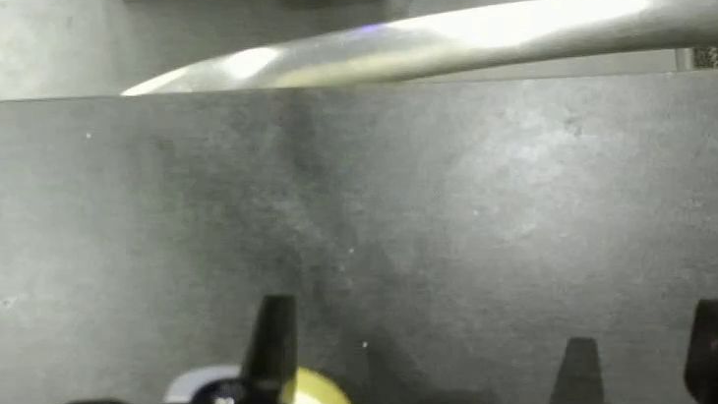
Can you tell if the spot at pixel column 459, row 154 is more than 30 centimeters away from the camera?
No
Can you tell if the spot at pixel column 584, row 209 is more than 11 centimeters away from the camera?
Yes
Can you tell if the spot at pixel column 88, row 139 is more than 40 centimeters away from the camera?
No
